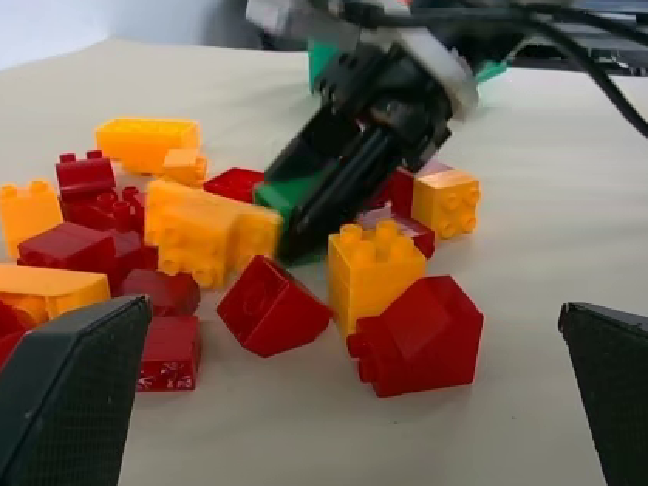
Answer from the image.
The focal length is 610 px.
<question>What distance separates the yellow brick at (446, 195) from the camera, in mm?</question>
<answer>320</answer>
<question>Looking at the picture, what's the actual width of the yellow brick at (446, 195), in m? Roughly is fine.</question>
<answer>0.04</answer>
